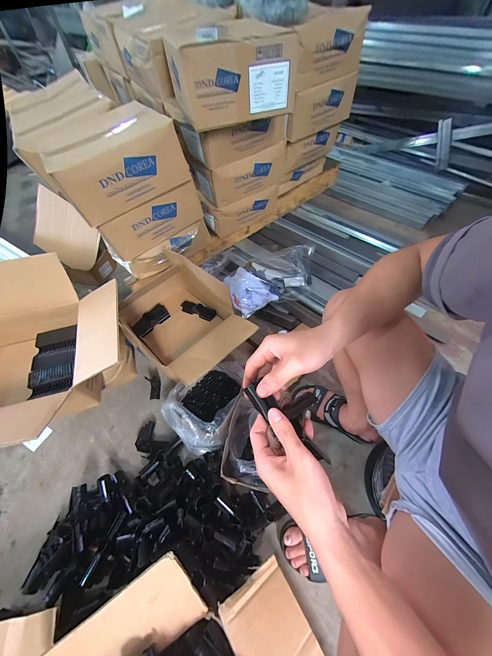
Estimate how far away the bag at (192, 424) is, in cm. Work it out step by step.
Edges: (217, 366), (217, 450)
Real size ≈ 25.3 cm
Size in the image = 450 - 366 = 84 px
Focal length ≈ 230 px
Distance from the camera = focal length * real size / size in the image = 230 * 25.3 / 84 = 69.3 cm
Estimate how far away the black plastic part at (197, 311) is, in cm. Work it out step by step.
Edges: (181, 303), (216, 316)
Real size ≈ 14.0 cm
Size in the image = sqrt((216 - 181)^2 + (316 - 303)^2) = 37 px
Distance from the camera = focal length * real size / size in the image = 230 * 14.0 / 37 = 87.0 cm
